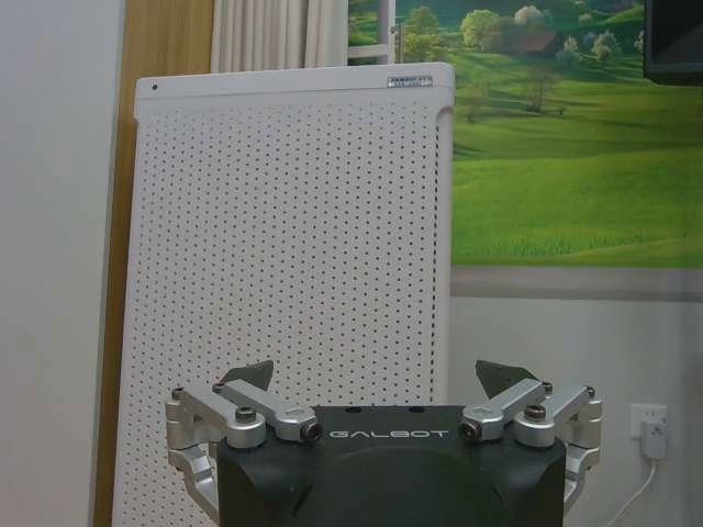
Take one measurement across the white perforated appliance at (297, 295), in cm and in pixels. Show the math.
Physical size: about 53.8 cm
Opposite edges: (128, 292), (448, 298)
Apparent size = sqrt((448 - 128)^2 + (298 - 292)^2) = 320 px
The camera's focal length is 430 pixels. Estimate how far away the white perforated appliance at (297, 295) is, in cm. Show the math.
Depth = focal length * physical size / apparent size = 430 * 53.8 / 320 = 72.3 cm
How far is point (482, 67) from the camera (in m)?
1.18
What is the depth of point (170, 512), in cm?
70.1
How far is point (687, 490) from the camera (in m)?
1.04
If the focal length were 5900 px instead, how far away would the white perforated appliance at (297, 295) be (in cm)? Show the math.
Depth = focal length * physical size / apparent size = 5900 * 53.8 / 320 = 991.9 cm
